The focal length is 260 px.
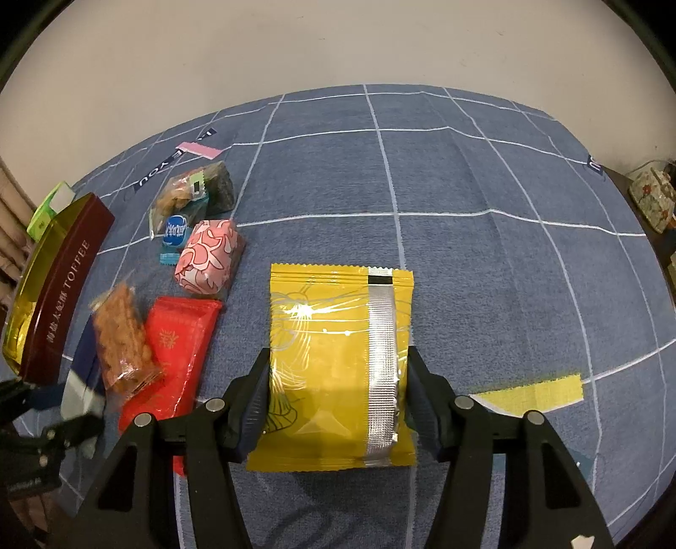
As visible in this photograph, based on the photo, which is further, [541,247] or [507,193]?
[507,193]

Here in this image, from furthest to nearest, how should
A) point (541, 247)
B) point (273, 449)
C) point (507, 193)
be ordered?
point (507, 193) > point (541, 247) > point (273, 449)

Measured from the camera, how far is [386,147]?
0.699 feet

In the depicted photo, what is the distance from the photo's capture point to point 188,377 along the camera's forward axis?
0.120m

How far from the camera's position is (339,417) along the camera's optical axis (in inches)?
3.72

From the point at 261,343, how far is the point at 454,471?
0.114 meters

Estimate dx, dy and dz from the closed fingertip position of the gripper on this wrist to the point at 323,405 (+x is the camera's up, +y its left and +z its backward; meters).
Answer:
(-0.011, 0.007, 0.033)

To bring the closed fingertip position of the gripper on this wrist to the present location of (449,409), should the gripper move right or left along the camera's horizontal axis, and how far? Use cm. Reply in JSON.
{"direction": "right", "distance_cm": 3.5}

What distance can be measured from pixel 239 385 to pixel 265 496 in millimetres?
67

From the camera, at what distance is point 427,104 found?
261 millimetres

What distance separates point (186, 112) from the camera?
0.334 meters

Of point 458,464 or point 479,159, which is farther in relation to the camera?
point 479,159

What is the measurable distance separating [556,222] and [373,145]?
17.9 cm

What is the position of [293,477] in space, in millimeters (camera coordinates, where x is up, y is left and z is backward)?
(-91, 21, -99)

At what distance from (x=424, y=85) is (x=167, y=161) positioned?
0.401 meters

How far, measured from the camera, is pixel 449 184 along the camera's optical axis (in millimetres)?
182

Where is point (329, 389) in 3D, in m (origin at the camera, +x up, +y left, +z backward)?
(-0.041, 0.003, -0.099)

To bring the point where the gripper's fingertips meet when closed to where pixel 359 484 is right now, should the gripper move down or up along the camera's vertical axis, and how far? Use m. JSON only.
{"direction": "down", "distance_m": 0.054}

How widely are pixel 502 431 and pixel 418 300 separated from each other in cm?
8.7

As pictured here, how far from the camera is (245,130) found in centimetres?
26.9

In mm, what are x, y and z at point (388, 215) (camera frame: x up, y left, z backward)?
(49, -35, -171)

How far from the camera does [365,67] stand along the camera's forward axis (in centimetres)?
28.8

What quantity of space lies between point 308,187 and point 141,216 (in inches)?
7.54

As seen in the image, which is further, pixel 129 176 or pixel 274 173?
pixel 129 176

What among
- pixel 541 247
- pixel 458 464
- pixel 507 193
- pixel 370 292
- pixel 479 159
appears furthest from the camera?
pixel 479 159

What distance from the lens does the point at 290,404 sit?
9.7 cm

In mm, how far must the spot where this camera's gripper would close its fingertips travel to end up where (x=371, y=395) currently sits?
35
